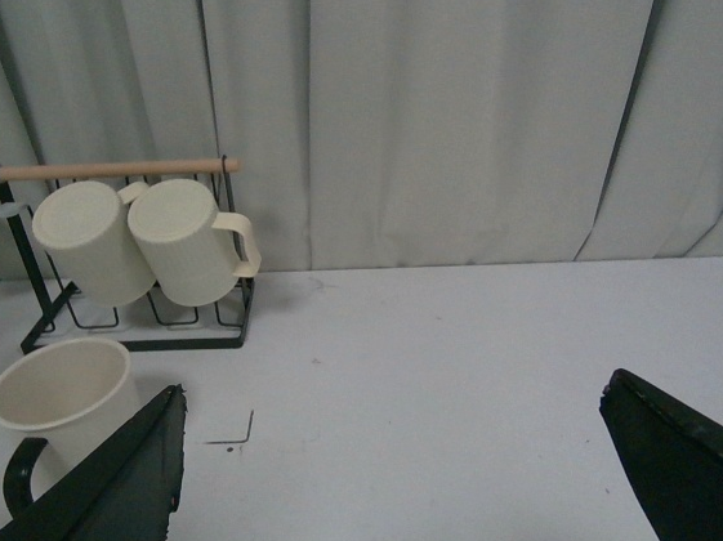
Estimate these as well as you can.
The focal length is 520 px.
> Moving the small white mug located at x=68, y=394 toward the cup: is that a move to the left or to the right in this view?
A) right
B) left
A
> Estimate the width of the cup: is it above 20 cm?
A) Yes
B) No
B
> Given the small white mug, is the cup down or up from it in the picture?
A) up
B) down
A
